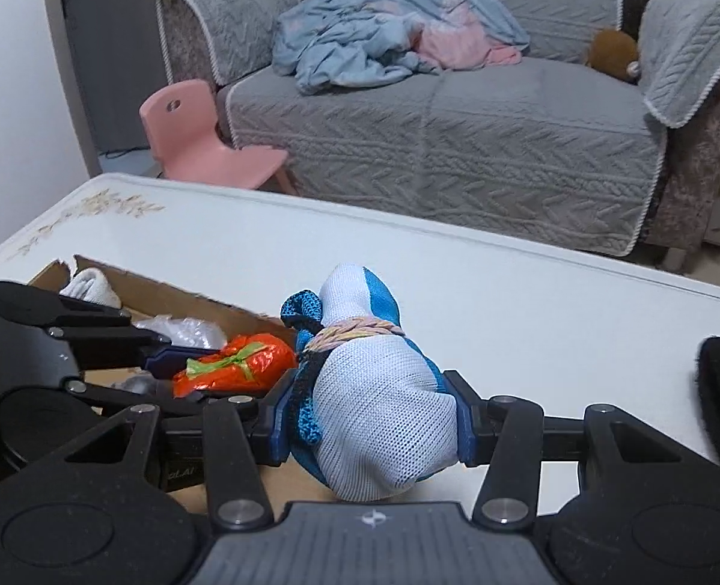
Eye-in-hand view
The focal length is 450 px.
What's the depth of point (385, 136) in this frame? Approximately 104.4 cm.
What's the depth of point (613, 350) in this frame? Approximately 27.1 cm.
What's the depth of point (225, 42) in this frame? Approximately 113.2 cm.
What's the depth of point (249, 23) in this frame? Approximately 119.1 cm.
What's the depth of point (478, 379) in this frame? Approximately 26.8 cm.
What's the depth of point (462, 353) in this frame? Approximately 28.6 cm.
